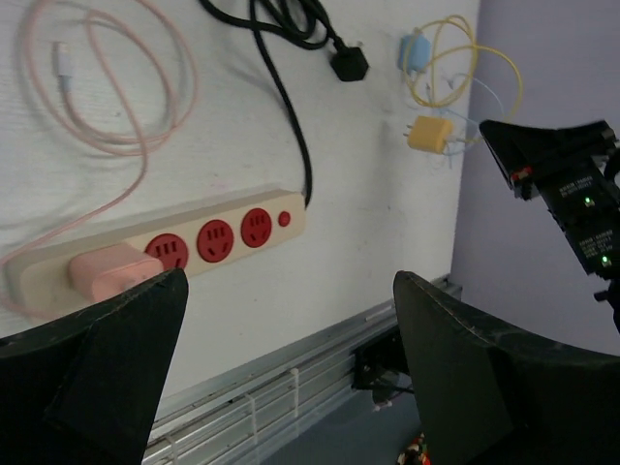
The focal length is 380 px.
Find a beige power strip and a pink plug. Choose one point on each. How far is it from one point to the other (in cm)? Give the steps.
Beige power strip: pixel (201, 239), depth: about 30.9 cm
Pink plug: pixel (102, 273), depth: about 21.5 cm
Difference across the image: about 3.7 cm
Depth difference = 30.9 - 21.5 = 9.4 cm
Straight-line distance = sqrt(difference across the image^2 + depth difference^2) = sqrt(3.7^2 + 9.4^2) = 10.1 cm
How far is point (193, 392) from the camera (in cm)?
37.5
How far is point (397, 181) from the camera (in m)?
0.581
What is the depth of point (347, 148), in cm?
47.8
